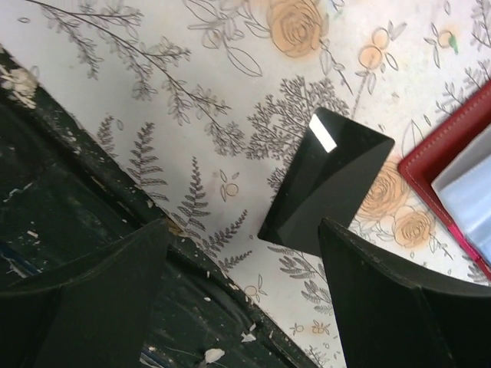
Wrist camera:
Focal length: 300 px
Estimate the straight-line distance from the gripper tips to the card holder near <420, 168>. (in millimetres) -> 115
